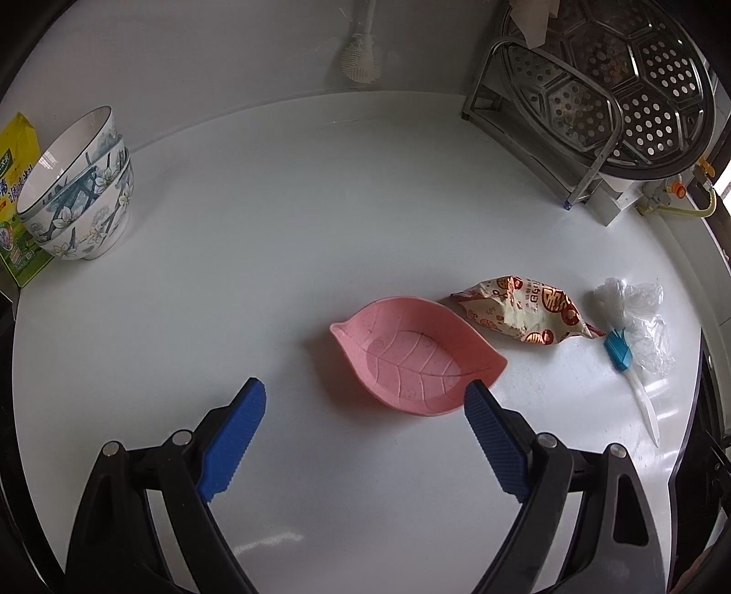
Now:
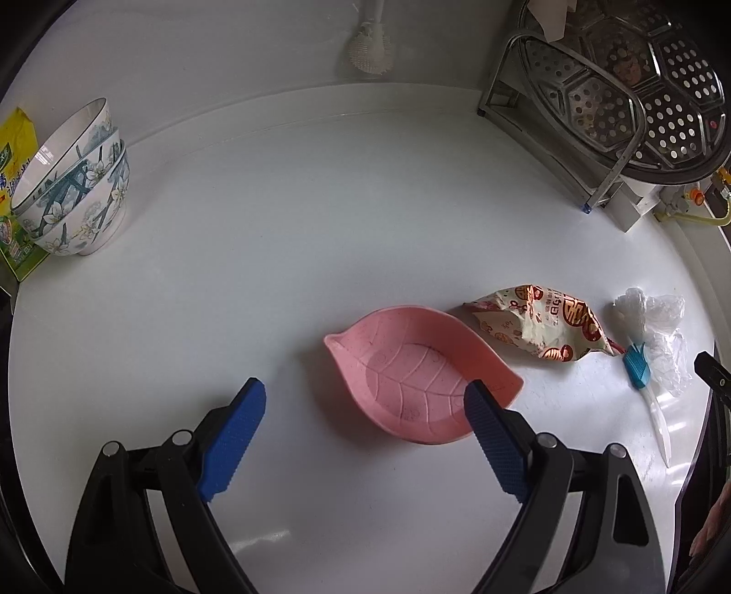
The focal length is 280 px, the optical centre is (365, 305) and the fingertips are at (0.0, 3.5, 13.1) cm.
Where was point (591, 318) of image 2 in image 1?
[569, 304]
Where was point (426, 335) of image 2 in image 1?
[418, 323]
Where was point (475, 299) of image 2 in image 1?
[461, 290]
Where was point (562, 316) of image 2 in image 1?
[542, 303]
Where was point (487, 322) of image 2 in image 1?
[472, 310]
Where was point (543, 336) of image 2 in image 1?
[524, 321]
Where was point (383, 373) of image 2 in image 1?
[381, 357]
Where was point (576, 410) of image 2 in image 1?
[561, 390]
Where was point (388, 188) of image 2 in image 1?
[379, 193]
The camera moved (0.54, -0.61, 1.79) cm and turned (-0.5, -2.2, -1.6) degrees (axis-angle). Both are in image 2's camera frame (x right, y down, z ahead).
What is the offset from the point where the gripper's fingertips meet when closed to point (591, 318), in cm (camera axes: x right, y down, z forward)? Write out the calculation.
Same point in image 1: (569, 304)
Lens distortion: too large to triangulate
Depth by eye ≈ 13.8 cm
Right of the camera ≈ 14.7 cm
Down from the camera ≈ 0.8 cm
Offset = (right, down, depth) - fingertips = (14.7, 0.8, 13.8) - (0.0, 3.5, 13.1) = (14.7, -2.7, 0.7) cm
Is that point where the fingertips would close? no
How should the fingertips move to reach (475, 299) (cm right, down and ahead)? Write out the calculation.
Same point in image 1: (461, 290)
Lens distortion: small
Without the rotation = (461, 290) rotated by (0.5, 2.2, 1.6) degrees = (474, 290)
Shift in y = 290 - 299 = -9 px, too small to triangulate
Depth by eye ≈ 16.9 cm
Right of the camera ≈ 7.0 cm
Down from the camera ≈ -0.4 cm
Offset = (right, down, depth) - fingertips = (7.0, -0.4, 16.9) - (0.0, 3.5, 13.1) = (7.0, -3.9, 3.8) cm
Is that point where the fingertips would close? no
